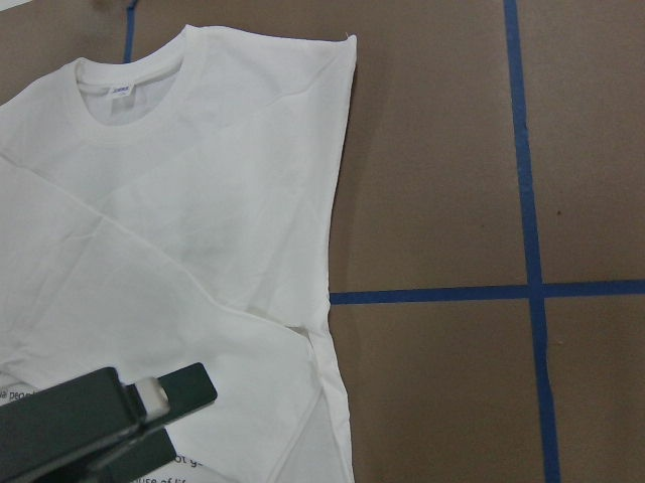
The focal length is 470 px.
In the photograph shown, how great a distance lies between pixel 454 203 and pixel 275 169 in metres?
0.164

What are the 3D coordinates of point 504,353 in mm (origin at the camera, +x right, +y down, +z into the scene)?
(131, 83, 339)

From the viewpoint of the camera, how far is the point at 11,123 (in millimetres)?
565

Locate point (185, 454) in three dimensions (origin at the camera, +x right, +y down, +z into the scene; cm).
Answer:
(-11.9, 18.5, 40.1)

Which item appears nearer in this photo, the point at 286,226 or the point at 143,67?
the point at 286,226

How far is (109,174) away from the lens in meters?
0.497

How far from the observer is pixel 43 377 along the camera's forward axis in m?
0.469

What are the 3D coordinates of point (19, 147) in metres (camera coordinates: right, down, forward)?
(-0.361, -0.110, 0.551)

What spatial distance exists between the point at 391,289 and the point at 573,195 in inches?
6.00

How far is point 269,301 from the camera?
401mm

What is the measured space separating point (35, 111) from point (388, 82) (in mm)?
426

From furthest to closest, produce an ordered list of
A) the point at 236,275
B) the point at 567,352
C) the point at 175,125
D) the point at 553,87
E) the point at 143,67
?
the point at 143,67 → the point at 175,125 → the point at 236,275 → the point at 553,87 → the point at 567,352

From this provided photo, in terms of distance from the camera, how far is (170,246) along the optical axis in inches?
17.71

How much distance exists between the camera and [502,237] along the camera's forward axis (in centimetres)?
35.5

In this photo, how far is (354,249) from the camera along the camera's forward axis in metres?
0.393

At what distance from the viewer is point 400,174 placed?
0.392 meters

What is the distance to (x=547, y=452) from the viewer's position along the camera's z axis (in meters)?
0.317

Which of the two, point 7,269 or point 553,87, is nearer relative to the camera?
point 553,87

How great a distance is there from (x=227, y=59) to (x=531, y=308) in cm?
37.0

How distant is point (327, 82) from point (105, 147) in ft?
0.840

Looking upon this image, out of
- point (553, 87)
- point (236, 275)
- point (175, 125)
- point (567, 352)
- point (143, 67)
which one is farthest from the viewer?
point (143, 67)

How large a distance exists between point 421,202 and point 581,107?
0.456 ft

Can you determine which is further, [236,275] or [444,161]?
[236,275]
